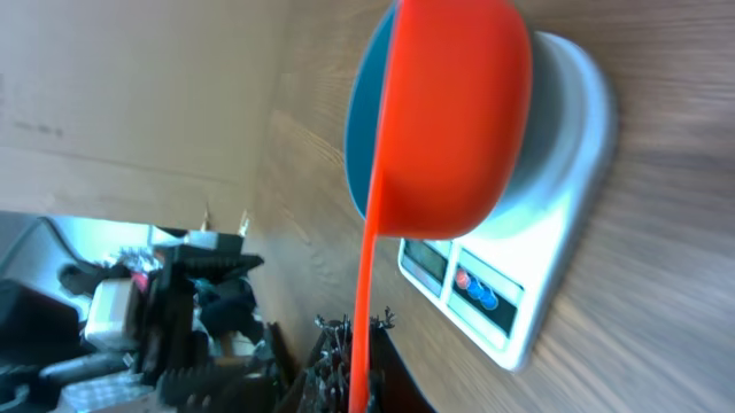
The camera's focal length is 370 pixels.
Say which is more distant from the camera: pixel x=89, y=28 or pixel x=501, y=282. pixel x=89, y=28
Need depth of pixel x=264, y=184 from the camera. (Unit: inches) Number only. 36.8
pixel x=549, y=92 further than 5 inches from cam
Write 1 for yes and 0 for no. 1
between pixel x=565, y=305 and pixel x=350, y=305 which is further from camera pixel x=350, y=305
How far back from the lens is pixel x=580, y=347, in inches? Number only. 8.8
